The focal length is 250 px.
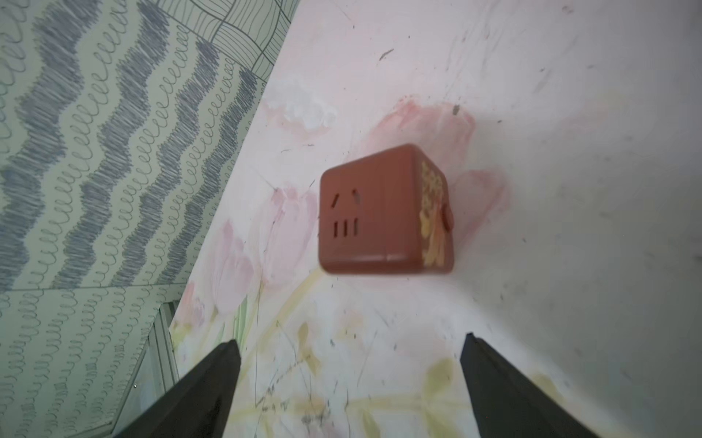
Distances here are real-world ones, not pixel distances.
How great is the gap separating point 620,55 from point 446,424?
7.47 inches

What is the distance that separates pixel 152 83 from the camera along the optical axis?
0.942 ft

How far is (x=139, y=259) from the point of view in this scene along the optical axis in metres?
0.371

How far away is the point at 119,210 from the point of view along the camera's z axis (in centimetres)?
32.4

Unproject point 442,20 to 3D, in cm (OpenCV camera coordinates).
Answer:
(6.7, -12.8, 17.3)

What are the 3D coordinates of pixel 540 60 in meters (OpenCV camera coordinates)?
(0.104, -0.078, 0.132)

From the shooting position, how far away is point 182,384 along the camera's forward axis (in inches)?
2.77

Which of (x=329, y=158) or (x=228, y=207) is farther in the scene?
(x=228, y=207)

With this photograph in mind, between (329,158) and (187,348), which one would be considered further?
(187,348)

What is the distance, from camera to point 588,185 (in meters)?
0.113

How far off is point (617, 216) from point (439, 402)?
4.76 inches

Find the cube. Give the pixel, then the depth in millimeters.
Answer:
(379, 212), 113 millimeters

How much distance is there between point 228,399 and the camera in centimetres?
8.9

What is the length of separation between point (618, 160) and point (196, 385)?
0.181 meters

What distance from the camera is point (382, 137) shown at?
189mm

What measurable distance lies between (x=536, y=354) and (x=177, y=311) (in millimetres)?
453

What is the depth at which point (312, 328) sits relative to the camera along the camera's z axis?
0.670 feet

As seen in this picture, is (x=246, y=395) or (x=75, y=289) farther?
(x=75, y=289)
